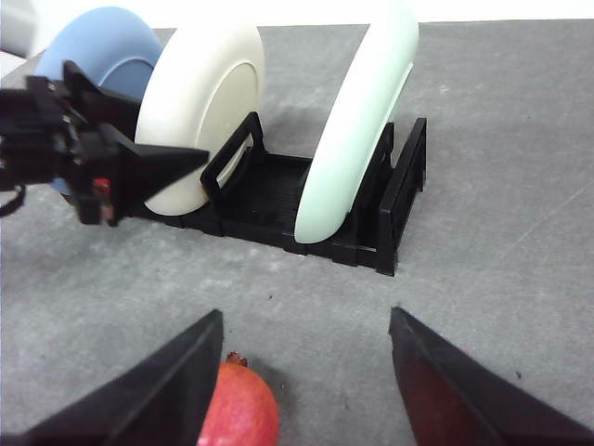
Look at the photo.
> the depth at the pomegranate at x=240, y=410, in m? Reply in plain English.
The pomegranate at x=240, y=410 is at a depth of 0.238 metres.
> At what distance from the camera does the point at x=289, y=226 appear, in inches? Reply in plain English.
Seen from the camera, the point at x=289, y=226 lies at a depth of 15.2 inches.
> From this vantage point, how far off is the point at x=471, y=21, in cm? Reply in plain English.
Looking through the camera, the point at x=471, y=21 is about 62.8 centimetres away.
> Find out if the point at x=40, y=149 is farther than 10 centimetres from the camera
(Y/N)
Y
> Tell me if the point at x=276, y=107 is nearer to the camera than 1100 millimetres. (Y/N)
Y
